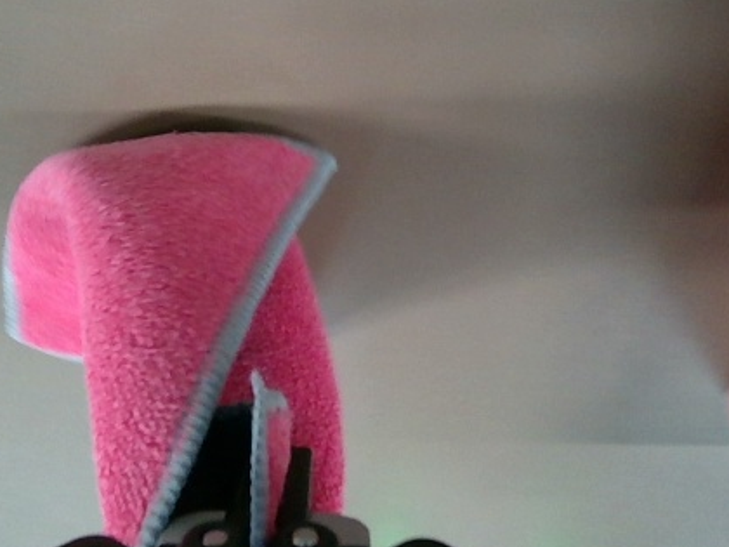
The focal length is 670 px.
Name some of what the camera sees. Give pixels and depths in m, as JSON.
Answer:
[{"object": "cloth", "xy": [172, 318], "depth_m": 0.170}]

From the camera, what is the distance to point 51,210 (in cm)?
23.3

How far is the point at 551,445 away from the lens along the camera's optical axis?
0.38m

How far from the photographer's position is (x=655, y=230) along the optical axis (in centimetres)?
26.6

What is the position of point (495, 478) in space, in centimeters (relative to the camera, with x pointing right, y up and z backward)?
(7.7, -12.2, -41.1)

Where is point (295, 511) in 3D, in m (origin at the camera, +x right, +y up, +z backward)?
(-0.013, -0.046, -0.130)

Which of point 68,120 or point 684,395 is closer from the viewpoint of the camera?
point 68,120

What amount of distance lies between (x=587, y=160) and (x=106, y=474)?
0.614 ft

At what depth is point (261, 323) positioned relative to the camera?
198 millimetres

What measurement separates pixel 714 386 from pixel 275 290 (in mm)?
241

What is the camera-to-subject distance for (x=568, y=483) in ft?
1.35

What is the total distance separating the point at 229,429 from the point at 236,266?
50mm

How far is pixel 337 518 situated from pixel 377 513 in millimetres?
335

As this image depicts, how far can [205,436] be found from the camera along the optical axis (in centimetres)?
15.5

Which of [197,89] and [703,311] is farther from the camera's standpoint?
[703,311]

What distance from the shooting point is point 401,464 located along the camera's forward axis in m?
0.40

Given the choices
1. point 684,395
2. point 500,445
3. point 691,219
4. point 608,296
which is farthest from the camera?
point 500,445

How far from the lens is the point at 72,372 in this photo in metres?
0.35
